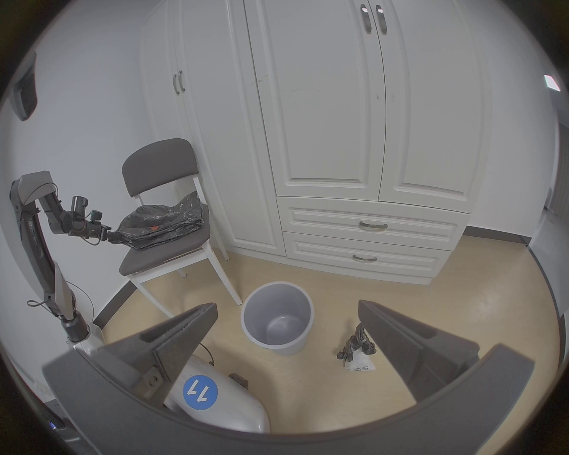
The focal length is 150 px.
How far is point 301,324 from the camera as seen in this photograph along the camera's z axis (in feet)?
1.920

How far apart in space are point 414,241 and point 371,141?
428 millimetres

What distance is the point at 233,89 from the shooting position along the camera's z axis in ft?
1.401

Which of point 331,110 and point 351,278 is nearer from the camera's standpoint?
point 331,110

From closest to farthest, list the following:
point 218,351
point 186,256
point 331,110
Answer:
point 331,110 < point 186,256 < point 218,351

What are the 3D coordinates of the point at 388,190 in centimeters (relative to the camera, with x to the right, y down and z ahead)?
(35.1, -12.8, 45.6)

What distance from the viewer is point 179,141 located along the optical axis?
22.56 inches

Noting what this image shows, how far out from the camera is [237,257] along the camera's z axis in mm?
1013

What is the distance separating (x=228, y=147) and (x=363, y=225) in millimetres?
631

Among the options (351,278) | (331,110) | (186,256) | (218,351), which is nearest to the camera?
(331,110)

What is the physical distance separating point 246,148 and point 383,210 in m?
0.572

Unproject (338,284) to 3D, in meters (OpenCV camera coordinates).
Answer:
(0.275, 0.292, 0.739)

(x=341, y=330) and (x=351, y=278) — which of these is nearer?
(x=341, y=330)

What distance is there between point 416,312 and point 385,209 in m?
0.521

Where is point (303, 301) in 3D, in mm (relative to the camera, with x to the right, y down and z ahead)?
(65, 252, 496)

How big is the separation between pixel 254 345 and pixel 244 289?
30.8 cm

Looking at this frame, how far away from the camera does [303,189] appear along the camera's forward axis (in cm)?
57.8

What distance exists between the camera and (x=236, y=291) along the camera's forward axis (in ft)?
2.580

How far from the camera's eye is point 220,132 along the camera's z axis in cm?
55.0

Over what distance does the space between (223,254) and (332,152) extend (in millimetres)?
865

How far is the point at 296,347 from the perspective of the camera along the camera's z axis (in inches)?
16.23

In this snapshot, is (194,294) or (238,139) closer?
(238,139)

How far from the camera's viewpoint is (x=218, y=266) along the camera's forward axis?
1.836 ft
